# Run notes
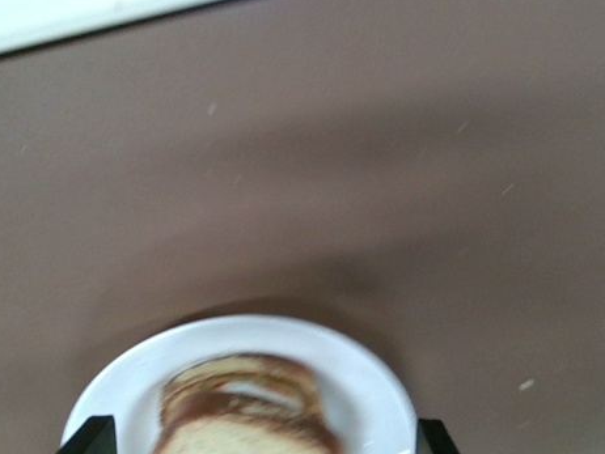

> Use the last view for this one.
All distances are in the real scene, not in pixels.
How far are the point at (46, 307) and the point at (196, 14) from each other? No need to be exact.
About 8 inches.
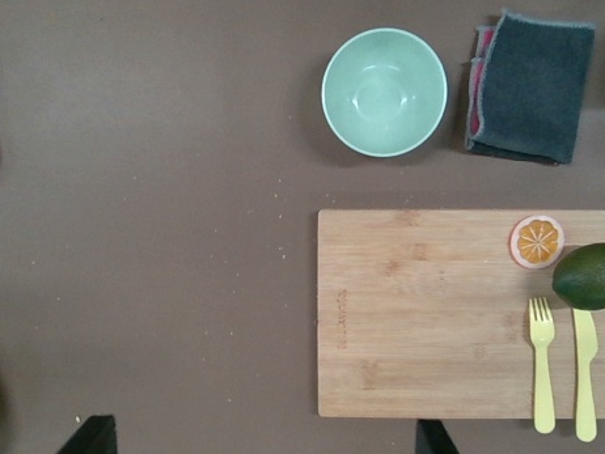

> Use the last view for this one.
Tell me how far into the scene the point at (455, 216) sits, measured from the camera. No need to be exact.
About 21 inches.
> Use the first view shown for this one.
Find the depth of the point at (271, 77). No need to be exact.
About 11 inches.
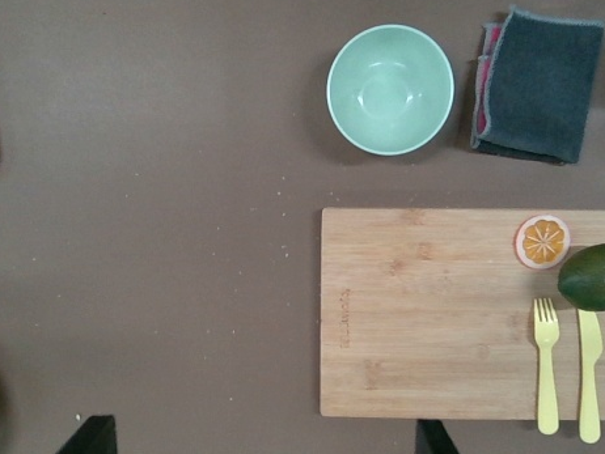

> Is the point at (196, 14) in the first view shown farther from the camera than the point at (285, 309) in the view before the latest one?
No.
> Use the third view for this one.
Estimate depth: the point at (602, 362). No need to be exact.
About 22 inches.
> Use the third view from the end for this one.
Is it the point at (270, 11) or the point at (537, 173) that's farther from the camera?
The point at (537, 173).
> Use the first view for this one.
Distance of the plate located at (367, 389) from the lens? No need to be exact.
About 12 inches.
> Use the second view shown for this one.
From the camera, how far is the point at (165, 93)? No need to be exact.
About 22 inches.
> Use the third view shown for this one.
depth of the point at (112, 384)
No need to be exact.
About 23 inches.
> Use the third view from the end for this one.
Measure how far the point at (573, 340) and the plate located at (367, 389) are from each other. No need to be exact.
About 6 inches.
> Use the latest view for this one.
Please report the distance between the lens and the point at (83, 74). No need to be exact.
About 22 inches.
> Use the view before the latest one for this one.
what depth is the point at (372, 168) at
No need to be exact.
About 22 inches.
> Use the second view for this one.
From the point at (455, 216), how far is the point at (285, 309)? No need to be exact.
About 8 inches.
